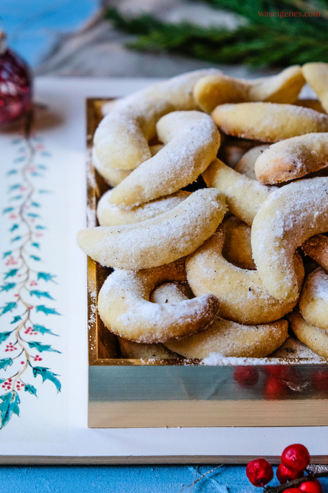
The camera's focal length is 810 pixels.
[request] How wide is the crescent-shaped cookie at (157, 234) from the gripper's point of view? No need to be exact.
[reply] The crescent-shaped cookie at (157, 234) is approximately 19 mm in width.
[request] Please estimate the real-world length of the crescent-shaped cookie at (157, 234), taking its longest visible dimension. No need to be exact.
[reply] The object referred to as the crescent-shaped cookie at (157, 234) is roughly 60 mm long.
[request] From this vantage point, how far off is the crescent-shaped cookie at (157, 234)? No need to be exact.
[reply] The camera sees the crescent-shaped cookie at (157, 234) at a depth of 333 mm.
